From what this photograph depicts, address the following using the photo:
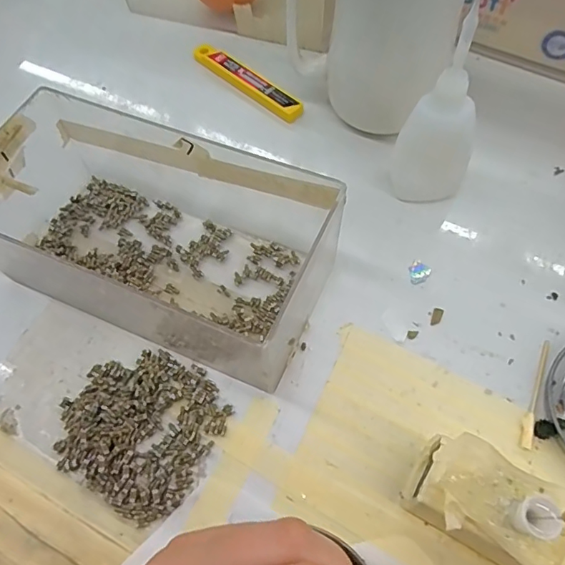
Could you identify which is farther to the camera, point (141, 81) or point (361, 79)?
point (141, 81)

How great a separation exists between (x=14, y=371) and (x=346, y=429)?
0.179 metres

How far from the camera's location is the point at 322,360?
0.264m

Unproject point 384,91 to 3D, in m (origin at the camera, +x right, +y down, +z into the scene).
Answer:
(0.062, -0.117, 0.306)

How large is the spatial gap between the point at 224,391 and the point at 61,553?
0.326 feet

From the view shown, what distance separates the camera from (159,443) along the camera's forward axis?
244 millimetres

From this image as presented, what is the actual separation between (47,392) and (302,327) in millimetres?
138

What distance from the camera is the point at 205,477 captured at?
23.7 cm

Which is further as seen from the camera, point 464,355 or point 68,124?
point 68,124

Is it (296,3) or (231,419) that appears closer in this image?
(231,419)

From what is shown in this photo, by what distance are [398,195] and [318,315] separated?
9.4cm

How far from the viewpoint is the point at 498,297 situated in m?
0.277

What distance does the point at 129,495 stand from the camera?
23.2 cm

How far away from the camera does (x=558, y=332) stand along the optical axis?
0.869 ft

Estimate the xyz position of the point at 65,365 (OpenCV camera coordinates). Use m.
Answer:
(-0.117, 0.044, 0.269)

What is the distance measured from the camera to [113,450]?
240 millimetres

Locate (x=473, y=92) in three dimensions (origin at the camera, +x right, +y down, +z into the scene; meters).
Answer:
(0.132, -0.131, 0.346)

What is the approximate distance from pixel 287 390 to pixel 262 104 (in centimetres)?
20.3

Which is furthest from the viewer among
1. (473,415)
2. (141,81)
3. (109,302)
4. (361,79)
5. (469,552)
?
(141,81)

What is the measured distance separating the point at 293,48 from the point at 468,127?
0.415ft

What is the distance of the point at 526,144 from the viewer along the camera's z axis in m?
0.329

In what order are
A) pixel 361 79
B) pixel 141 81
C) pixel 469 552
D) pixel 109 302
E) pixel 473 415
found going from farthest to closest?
pixel 141 81, pixel 361 79, pixel 109 302, pixel 473 415, pixel 469 552

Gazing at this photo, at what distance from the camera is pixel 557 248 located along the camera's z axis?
0.951ft
